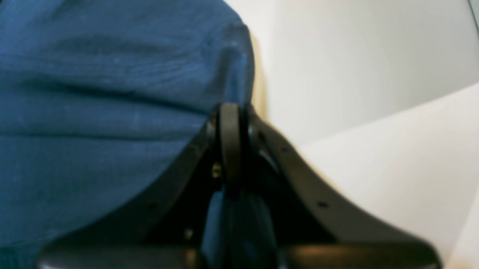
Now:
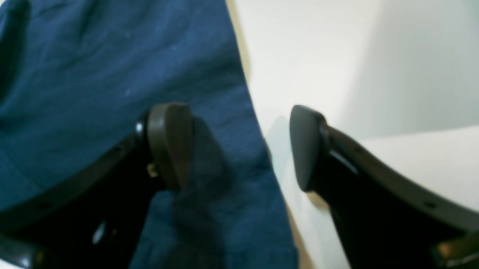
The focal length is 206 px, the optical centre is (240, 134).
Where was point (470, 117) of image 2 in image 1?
[391, 104]
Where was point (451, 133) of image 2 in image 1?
[375, 124]
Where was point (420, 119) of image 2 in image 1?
[339, 118]
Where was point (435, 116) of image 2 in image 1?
[354, 110]
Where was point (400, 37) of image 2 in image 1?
[303, 40]
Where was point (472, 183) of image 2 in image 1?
[407, 171]
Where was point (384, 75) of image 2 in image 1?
[294, 81]
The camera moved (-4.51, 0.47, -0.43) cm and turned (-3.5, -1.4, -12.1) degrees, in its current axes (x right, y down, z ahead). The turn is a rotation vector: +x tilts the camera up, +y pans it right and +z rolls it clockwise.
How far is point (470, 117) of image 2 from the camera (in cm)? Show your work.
Same point in image 1: (391, 104)
Lens distortion: too large to triangulate
Depth by eye ≈ 12.2 cm
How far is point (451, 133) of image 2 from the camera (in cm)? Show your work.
Same point in image 1: (375, 124)
Lens distortion: small
Without the rotation = (375, 124) rotated by (3.5, 1.4, 12.1) degrees = (383, 141)
Shift in x = 383 - 451 = -68 px
Pixels from centre = 383 - 240 = 143 px
Depth = (focal length · move right - pixels from centre · move ahead) / shift = (206 · (-4.51) - 143 · (-0.43)) / (-68) = (-929.06 - (-61.49)) / (-68) = -867.57 / (-68) = 12.8 cm
